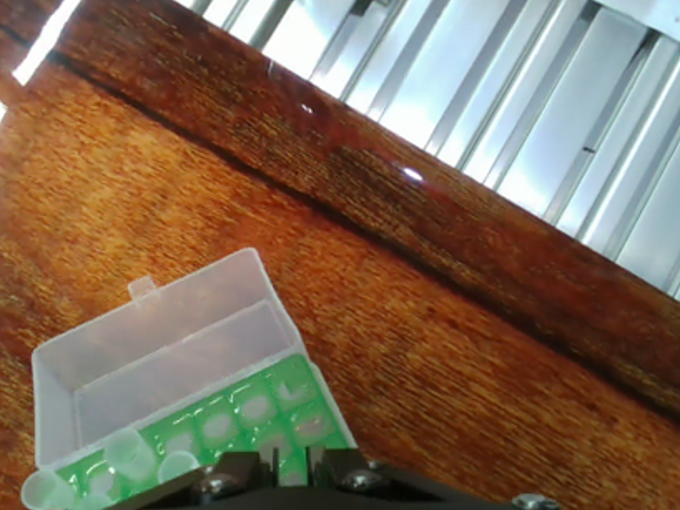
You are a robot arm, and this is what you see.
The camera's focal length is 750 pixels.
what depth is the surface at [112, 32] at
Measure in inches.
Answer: 16.9 inches
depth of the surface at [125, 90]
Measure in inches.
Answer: 16.8 inches
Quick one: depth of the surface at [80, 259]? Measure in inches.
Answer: 16.3 inches
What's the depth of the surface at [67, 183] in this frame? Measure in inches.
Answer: 16.4 inches
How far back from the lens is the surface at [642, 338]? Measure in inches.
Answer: 17.4 inches
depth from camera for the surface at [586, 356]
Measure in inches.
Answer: 17.2 inches
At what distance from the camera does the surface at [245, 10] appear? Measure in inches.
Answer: 17.4 inches
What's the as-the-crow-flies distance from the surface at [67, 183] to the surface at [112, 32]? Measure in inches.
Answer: 3.6 inches
